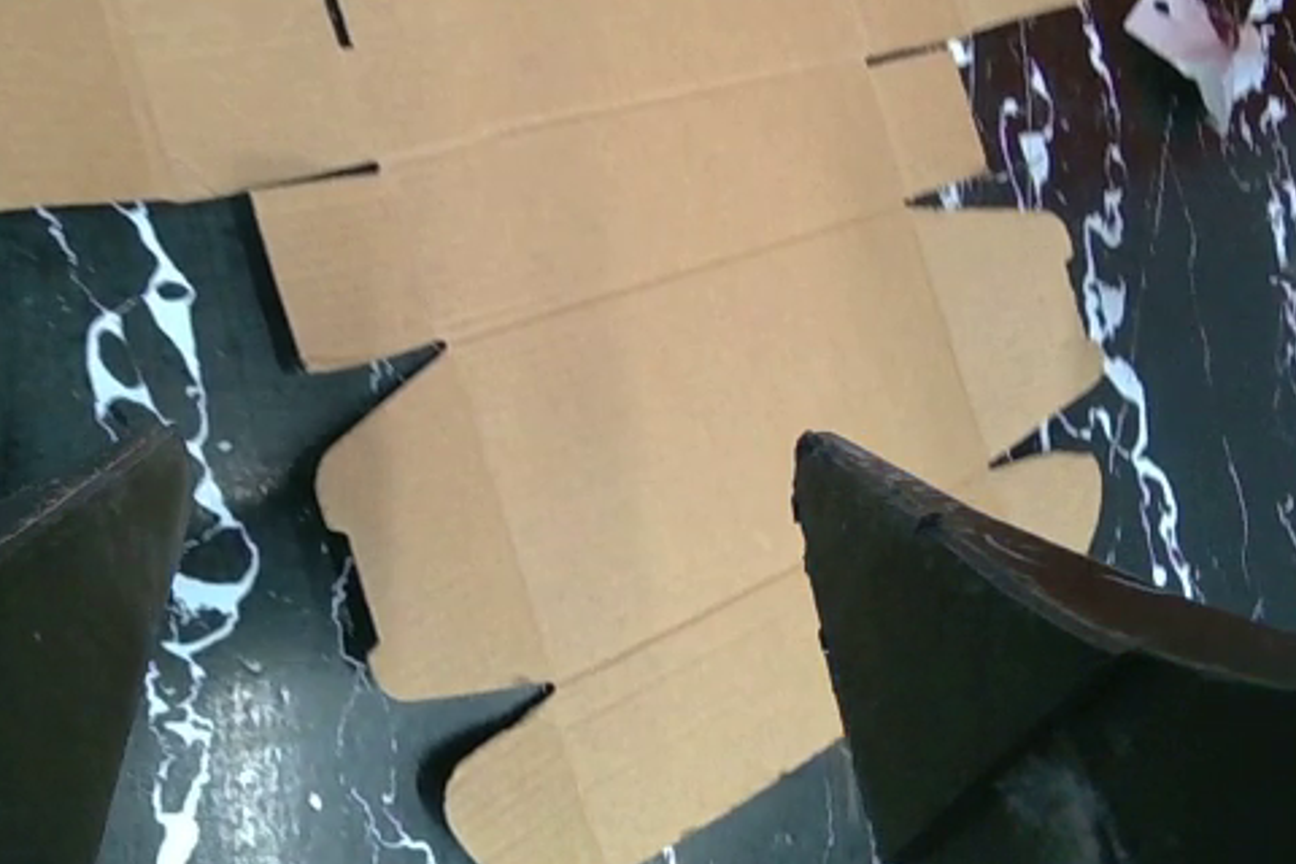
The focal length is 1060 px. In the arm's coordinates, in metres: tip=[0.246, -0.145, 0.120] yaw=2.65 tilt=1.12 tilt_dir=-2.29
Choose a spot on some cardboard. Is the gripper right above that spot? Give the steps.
Cardboard: at (616, 6)
Spot straight below the gripper: (290, 480)
Offset right in the image ≈ 0.089 m
Offset up in the image ≈ 0.139 m
Image right, in the arm's axes = (cos(yaw), sin(yaw)) = (cos(2.65), sin(2.65)) = (-0.882, 0.472)
Image up, in the arm's axes = (-sin(yaw), cos(yaw)) = (-0.472, -0.882)
Move = offset right · image right + offset up · image up = 0.089 · (-0.882, 0.472) + 0.139 · (-0.472, -0.882) = (-0.144, -0.081) m
Target = tip + move = (0.246, -0.145) + (-0.144, -0.081) = (0.102, -0.226) m
Distance to move = √((-0.144)² + (-0.081)²) = 0.165 m
Lined up (within 0.02 m)? 0.165 ≥ 0.02, so no
